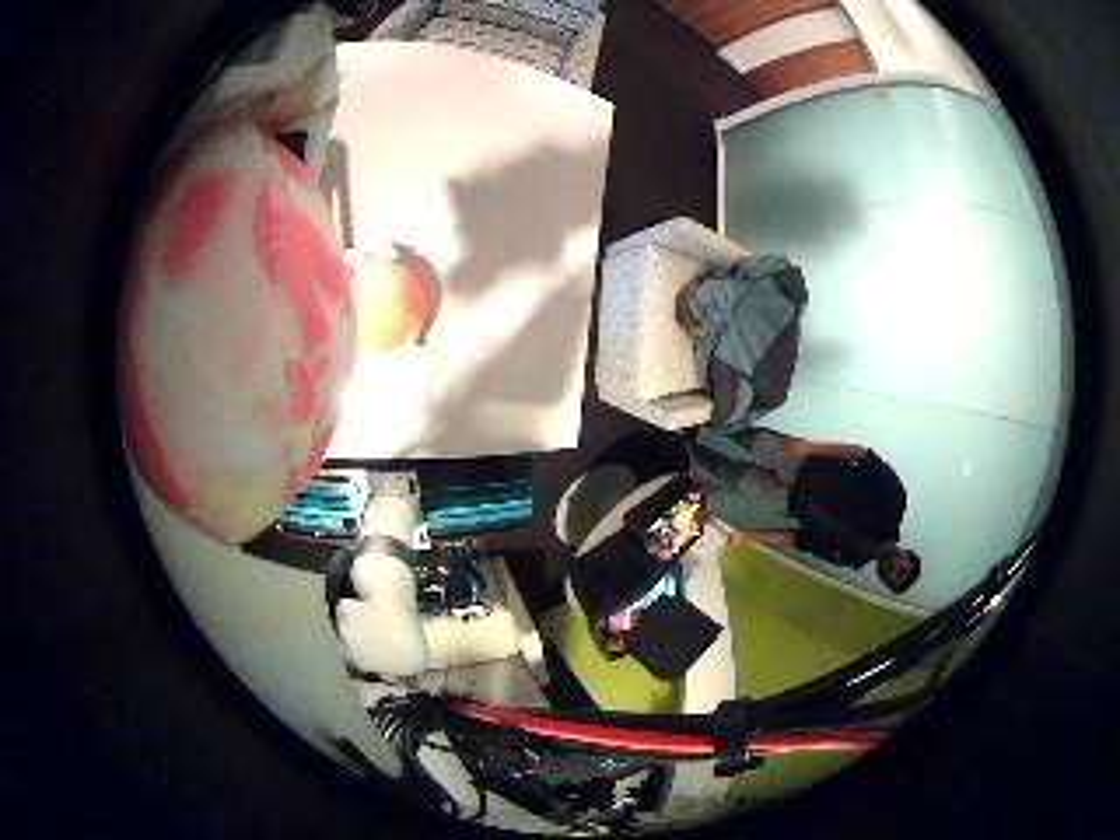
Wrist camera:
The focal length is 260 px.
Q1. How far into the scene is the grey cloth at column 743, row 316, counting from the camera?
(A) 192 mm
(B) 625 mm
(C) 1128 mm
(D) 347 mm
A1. (C) 1128 mm

